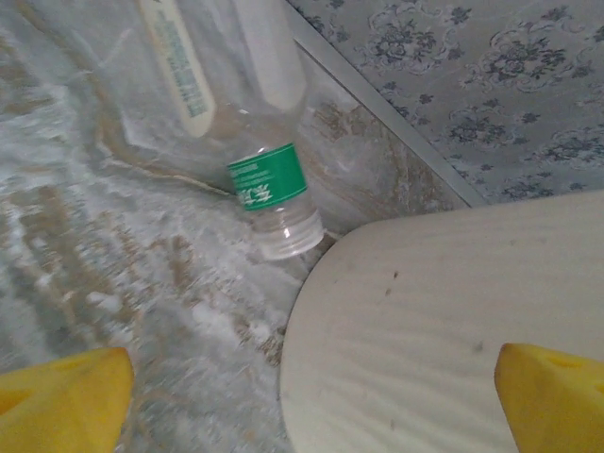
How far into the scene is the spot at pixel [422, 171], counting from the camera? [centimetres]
34.8cm

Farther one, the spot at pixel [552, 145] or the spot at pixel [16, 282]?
The spot at pixel [552, 145]

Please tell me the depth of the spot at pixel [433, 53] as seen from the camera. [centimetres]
28.0cm

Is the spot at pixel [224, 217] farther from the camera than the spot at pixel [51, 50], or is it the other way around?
The spot at pixel [224, 217]

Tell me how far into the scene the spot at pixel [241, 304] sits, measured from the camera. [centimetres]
23.1cm

